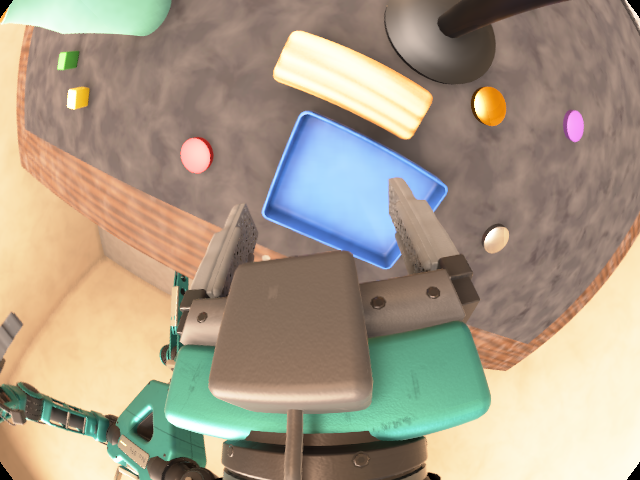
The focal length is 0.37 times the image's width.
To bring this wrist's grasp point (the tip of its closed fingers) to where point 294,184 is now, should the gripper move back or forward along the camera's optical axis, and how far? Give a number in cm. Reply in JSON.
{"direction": "forward", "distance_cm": 8.9}

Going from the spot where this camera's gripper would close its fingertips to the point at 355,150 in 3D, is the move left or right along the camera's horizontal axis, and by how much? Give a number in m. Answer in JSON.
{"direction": "right", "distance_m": 0.036}

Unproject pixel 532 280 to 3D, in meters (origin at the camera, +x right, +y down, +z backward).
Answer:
(0.373, 0.071, -0.288)

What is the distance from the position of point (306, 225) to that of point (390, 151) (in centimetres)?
12.3

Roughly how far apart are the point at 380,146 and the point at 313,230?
0.387ft

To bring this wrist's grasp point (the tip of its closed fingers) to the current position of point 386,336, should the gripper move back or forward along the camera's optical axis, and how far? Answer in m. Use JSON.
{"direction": "back", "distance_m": 0.097}

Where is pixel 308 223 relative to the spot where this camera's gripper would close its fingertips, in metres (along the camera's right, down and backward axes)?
(-0.012, 0.003, -0.112)

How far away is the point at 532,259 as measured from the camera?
0.265m

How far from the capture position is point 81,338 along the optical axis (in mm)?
931

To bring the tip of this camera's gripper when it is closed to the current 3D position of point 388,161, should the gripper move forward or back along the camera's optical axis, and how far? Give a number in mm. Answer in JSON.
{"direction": "forward", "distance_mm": 64}

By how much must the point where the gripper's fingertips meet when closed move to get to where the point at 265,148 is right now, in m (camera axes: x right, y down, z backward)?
(-0.056, -0.073, -0.072)

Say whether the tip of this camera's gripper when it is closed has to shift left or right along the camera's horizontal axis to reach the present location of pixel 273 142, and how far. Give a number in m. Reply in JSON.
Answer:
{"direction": "left", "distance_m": 0.047}

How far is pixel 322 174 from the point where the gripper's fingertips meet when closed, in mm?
92

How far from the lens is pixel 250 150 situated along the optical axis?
23.1 centimetres

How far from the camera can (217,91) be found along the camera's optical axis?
0.639 feet

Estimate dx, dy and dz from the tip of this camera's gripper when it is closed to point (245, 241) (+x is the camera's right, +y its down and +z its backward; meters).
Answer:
(-0.046, 0.023, 0.014)

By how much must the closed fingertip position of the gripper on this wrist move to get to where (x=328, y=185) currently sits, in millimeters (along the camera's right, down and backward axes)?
(10, -35, -86)

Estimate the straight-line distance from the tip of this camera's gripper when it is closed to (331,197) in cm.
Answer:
9.7

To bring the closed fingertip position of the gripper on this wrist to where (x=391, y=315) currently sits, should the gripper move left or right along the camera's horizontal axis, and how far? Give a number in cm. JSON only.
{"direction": "right", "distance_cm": 2.2}

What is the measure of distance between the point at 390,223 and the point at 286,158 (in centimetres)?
13.5
